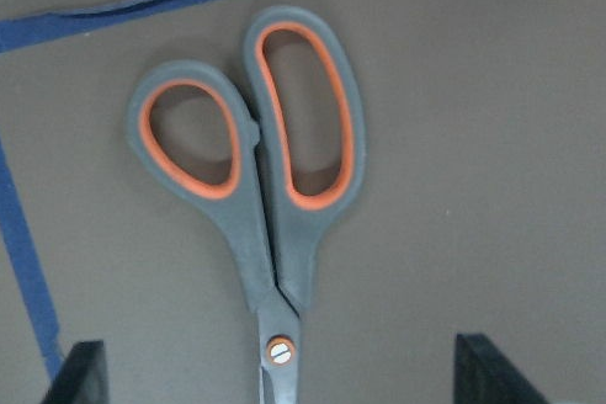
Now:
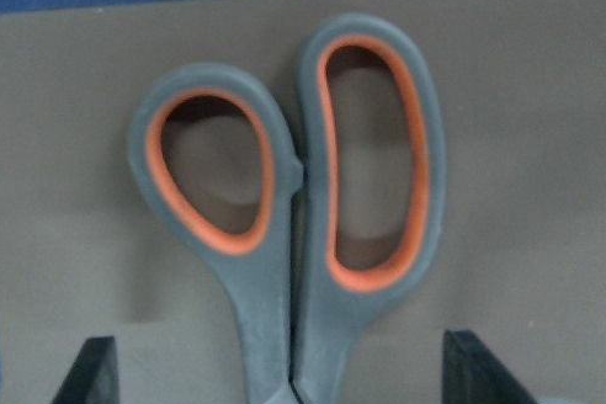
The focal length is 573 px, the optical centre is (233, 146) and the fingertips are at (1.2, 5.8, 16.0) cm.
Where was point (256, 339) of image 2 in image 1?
[246, 258]
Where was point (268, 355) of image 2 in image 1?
[256, 268]
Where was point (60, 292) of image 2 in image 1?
[93, 252]
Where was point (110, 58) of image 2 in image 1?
[101, 69]
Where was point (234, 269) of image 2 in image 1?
[221, 210]
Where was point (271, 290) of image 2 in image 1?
[250, 220]
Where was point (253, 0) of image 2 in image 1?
[201, 8]
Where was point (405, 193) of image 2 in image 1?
[338, 132]
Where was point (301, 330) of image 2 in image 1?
[277, 245]
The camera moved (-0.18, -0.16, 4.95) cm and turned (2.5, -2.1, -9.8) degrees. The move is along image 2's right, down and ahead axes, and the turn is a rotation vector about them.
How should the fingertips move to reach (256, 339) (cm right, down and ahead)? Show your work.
In image 1: (246, 258)
Lens distortion: small
Without the rotation = (246, 258) rotated by (-2.5, 2.1, 9.8) degrees = (246, 287)
Shift in y = 287 - 339 = -52 px
Pixels from centre = 287 - 146 = 141 px
Depth = (focal length * move down - pixels from centre * move ahead) / shift = (573 * (-0.16) - 141 * 4.95) / (-52) = (-91.68 - 697.95) / (-52) = -789.63 / (-52) = 15.2 cm
Right of the camera = (x - centre x) * depth / focal length = (256 - 233) * 15.2 / 573 = 0.6 cm
Down from the camera = (y - centre y) * depth / focal length = (339 - 146) * 15.2 / 573 = 5.1 cm
From the fingertips = (right, down, depth) - fingertips = (0.6, 5.1, 15.2) - (1.2, 5.8, 16.0) = (-0.6, -0.7, -0.8) cm
Between the fingers? yes
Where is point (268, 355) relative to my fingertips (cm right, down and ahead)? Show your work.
In image 1: (256, 268)
Lens distortion: small
Without the rotation = (256, 268) rotated by (-2.5, 2.1, 9.8) degrees = (254, 298)
Shift in y = 298 - 355 = -57 px
Pixels from centre = 298 - 146 = 152 px
Depth = (focal length * move down - pixels from centre * move ahead) / shift = (573 * (-0.16) - 152 * 4.95) / (-57) = (-91.68 - 752.4) / (-57) = -844.08 / (-57) = 14.8 cm
Right of the camera = (x - centre x) * depth / focal length = (268 - 233) * 14.8 / 573 = 0.9 cm
Down from the camera = (y - centre y) * depth / focal length = (355 - 146) * 14.8 / 573 = 5.4 cm
From the fingertips = (right, down, depth) - fingertips = (0.9, 5.4, 14.8) - (1.2, 5.8, 16.0) = (-0.3, -0.4, -1.2) cm
Between the fingers? yes
